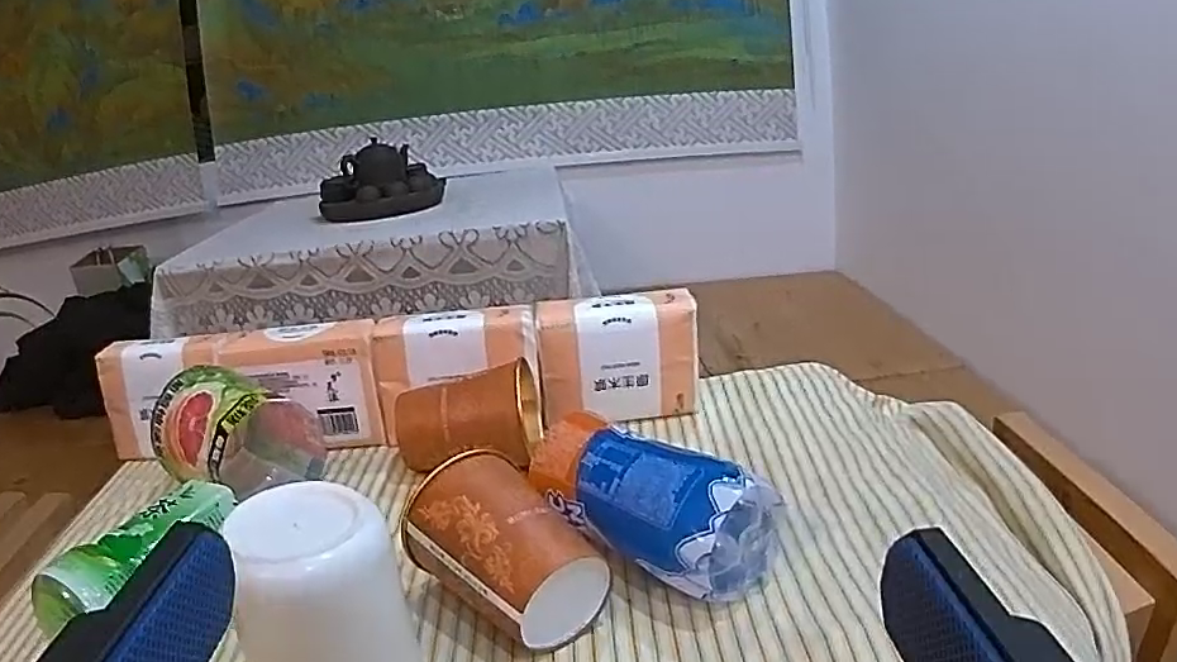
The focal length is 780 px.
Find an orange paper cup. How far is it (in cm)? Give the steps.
Position in the image: (484, 532)
Endpoints: (428, 477), (579, 632)
Span in pixels = √((579 - 428)² + (632 - 477)²) = 216 px
Actual span ≈ 10.2 cm
Depth = focal length × actual span / span in pixels = 780 × 10.2 / 216 = 36.8 cm
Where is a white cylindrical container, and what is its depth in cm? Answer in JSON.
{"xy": [322, 612], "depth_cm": 25.6}
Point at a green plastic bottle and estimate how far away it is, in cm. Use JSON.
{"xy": [82, 577], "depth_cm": 28.9}
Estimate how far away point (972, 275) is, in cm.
127.7
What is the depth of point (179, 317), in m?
1.232
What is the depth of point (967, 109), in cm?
122.0
